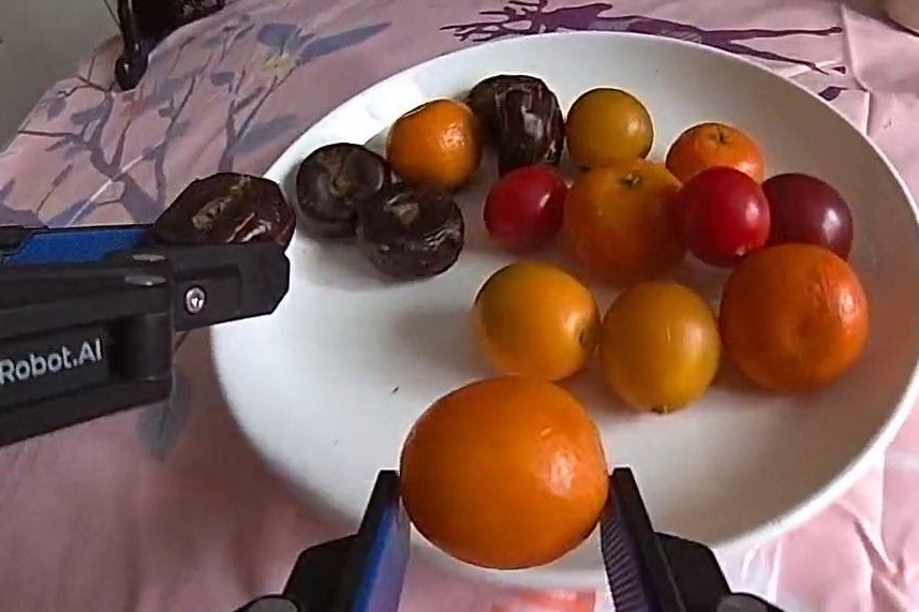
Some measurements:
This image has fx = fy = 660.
Q: Would a depth camera at this viewpoint give the orange fruit located at (504,466) a lesser depth reading than the small red fruit located at (719,210)?
(a) no
(b) yes
A: (b)
Q: Judging sizes from this photo as if everything were the same distance away, would you underestimate or overestimate the size of the small red fruit located at (719,210) relative to the orange fruit located at (504,466)?
(a) underestimate
(b) overestimate
A: (a)
Q: Pushing a blind up over this picture from the bottom, which disappears first: the small red fruit located at (719,210) or the orange fruit located at (504,466)?
(a) the small red fruit
(b) the orange fruit
A: (b)
Q: If a divider were set up midway between the orange fruit located at (504,466) and the small red fruit located at (719,210), which compartment would the orange fruit located at (504,466) end up in, from the camera's view: right or left?
(a) right
(b) left
A: (b)
